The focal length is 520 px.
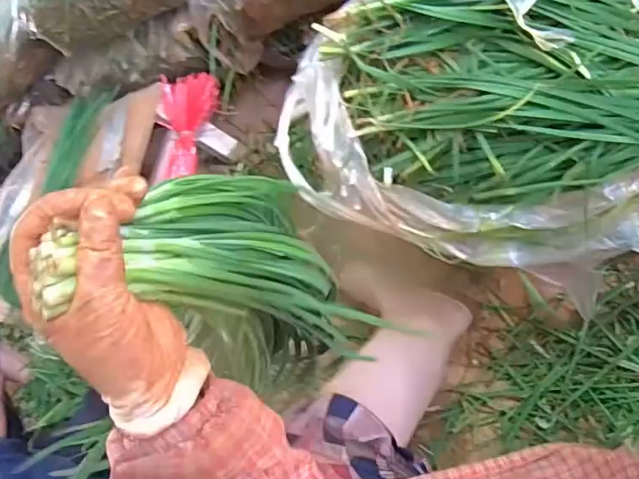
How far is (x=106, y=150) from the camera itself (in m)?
1.045

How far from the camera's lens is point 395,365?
670 millimetres

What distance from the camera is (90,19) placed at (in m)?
0.956

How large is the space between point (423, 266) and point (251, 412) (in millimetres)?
685

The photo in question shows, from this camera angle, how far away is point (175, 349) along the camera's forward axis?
0.844 feet

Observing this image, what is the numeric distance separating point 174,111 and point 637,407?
100.6 cm

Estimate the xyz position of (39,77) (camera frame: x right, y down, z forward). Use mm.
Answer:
(-831, -493, 1315)

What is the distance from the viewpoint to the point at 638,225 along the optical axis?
49.8 centimetres

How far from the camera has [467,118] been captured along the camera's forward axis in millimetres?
533

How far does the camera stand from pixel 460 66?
56.5cm

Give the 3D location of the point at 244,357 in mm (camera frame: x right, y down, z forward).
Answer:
(-74, 110, 490)

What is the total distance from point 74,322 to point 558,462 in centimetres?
44.8

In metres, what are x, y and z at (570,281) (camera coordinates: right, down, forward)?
(0.348, 0.052, 0.669)

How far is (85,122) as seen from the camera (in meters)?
1.147

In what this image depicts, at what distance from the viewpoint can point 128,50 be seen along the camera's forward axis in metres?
1.103
